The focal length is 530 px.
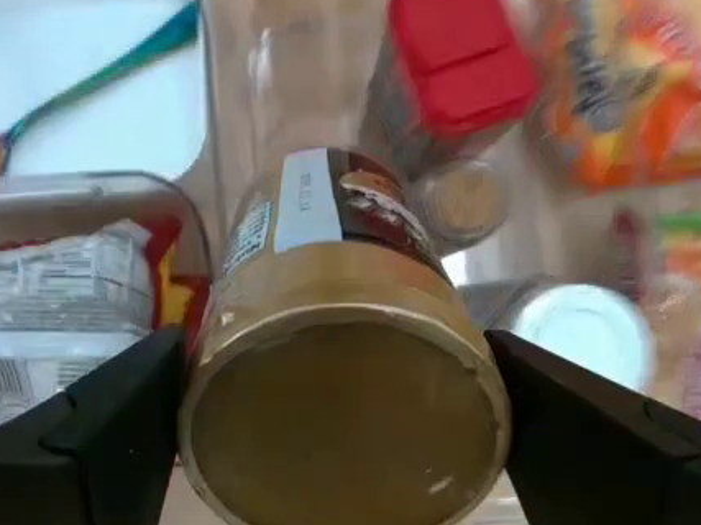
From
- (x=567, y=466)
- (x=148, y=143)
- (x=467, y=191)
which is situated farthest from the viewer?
(x=148, y=143)

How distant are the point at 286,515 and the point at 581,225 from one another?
0.255 m

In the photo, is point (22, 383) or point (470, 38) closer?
point (22, 383)

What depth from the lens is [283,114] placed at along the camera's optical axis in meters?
0.301

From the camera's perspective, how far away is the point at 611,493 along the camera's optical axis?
2.83 inches

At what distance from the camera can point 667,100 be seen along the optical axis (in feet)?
0.898

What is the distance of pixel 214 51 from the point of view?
0.302 metres

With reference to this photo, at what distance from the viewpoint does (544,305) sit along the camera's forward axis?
0.189 meters

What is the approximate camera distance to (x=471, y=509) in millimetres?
98

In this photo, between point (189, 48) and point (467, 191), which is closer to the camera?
point (467, 191)

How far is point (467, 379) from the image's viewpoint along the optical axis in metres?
0.089

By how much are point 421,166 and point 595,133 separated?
9.0cm

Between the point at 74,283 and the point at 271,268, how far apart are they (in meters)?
0.143

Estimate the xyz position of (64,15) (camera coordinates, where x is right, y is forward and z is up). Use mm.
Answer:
(-168, 294, 146)

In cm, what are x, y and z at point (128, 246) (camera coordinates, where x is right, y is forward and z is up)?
(-9.6, 22.1, 0.7)

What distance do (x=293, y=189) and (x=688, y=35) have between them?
0.807 ft

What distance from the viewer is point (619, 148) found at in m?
0.283

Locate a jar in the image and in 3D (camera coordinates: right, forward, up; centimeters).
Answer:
(335, 371), at (-0.3, 9.0, -1.8)
